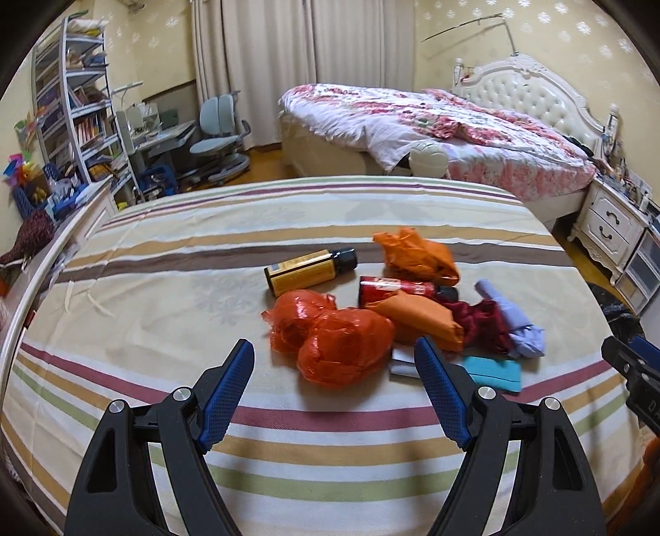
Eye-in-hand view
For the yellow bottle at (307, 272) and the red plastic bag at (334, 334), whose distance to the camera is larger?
the yellow bottle

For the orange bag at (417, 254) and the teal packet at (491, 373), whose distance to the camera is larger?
the orange bag

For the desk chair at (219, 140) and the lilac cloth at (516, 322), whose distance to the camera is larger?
the desk chair

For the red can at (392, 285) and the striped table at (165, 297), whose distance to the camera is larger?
the striped table

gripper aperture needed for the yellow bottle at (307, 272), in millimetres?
about 24 millimetres

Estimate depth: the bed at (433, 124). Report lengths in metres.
about 0.577 metres

